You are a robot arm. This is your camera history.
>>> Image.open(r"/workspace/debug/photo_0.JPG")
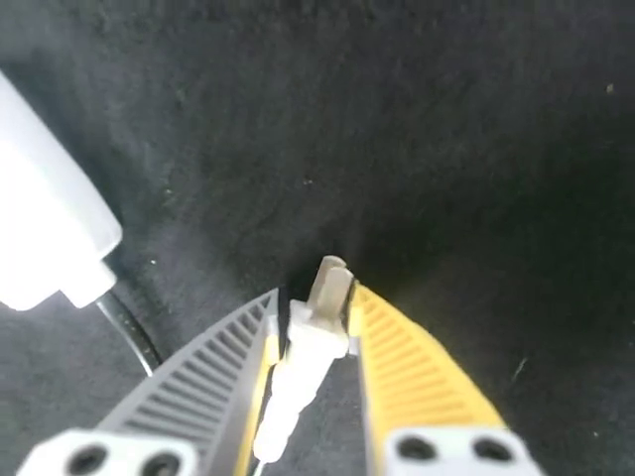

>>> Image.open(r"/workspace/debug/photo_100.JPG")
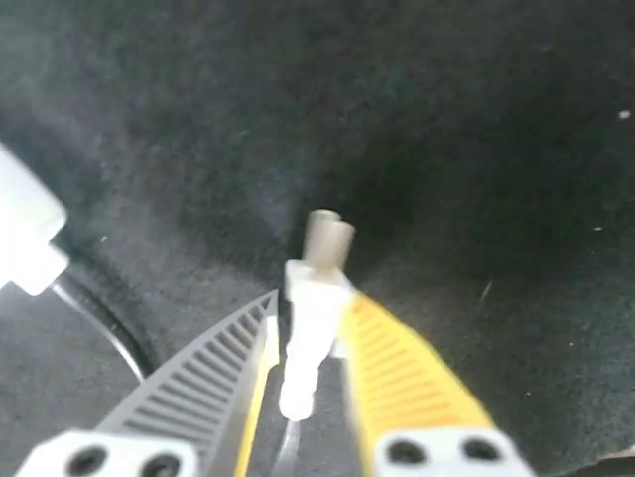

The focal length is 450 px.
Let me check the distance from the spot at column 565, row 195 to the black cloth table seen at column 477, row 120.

Approx. 33 millimetres

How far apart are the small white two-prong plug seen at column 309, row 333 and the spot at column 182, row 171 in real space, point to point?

Approx. 53 millimetres

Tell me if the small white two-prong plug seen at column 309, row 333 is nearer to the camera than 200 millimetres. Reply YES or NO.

YES

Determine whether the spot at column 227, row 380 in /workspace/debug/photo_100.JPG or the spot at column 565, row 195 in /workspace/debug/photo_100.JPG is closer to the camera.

The spot at column 227, row 380 in /workspace/debug/photo_100.JPG

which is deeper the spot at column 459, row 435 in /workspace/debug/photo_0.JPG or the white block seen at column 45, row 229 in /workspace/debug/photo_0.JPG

The white block seen at column 45, row 229 in /workspace/debug/photo_0.JPG

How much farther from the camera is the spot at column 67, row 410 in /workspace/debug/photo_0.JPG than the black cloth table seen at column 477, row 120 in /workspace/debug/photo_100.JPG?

36 millimetres

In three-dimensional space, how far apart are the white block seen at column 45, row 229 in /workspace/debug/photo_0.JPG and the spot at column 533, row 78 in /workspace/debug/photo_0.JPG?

Approx. 117 millimetres

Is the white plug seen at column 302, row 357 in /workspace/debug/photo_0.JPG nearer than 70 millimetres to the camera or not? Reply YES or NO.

NO

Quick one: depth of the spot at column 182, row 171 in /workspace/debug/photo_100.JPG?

Approx. 114 millimetres

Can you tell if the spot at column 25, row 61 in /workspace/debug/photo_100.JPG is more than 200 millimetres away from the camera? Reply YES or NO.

NO

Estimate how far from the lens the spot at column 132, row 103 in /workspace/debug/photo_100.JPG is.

Approx. 106 millimetres

